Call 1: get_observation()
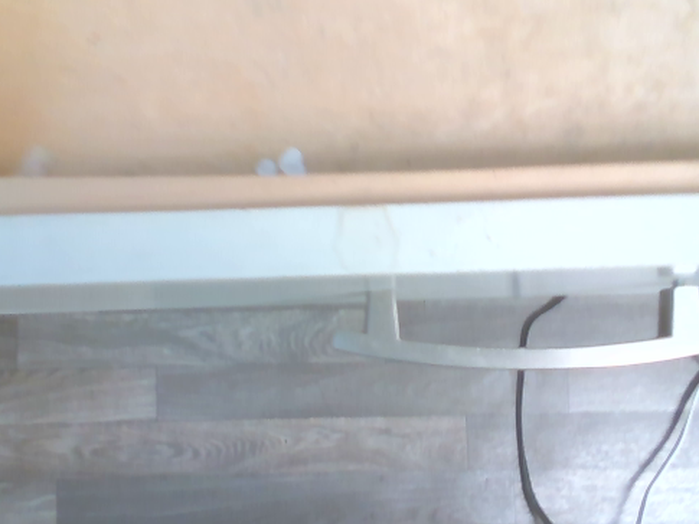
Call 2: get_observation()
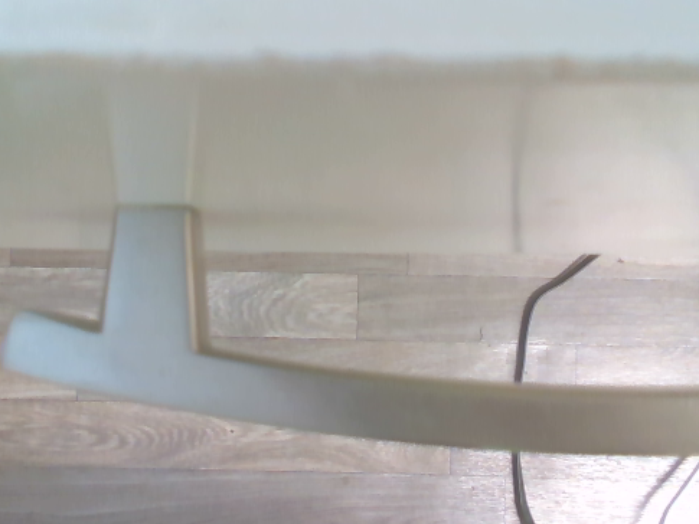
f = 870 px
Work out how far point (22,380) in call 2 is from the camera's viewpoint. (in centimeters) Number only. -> 85.3
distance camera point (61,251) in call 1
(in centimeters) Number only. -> 24.1
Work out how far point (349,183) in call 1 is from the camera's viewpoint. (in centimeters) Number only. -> 26.2
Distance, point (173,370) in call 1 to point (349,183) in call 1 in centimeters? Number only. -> 82.0
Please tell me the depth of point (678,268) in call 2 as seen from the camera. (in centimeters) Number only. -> 87.0
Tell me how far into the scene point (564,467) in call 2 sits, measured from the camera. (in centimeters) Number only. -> 86.3
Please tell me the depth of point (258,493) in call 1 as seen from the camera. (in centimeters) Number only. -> 103.2
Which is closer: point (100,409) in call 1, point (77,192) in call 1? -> point (77,192) in call 1
